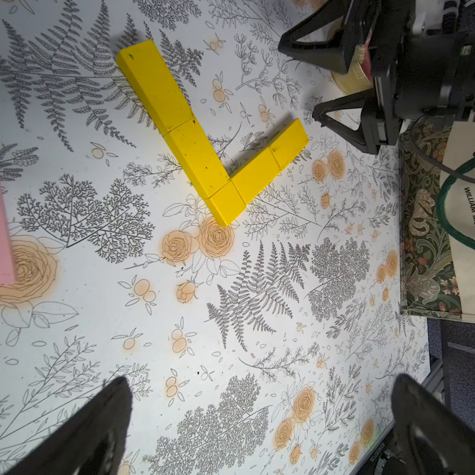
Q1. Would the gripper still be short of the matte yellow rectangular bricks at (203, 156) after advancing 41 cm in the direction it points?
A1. nope

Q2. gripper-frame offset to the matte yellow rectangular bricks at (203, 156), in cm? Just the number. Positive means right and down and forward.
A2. (-4.8, -4.0, 17.7)

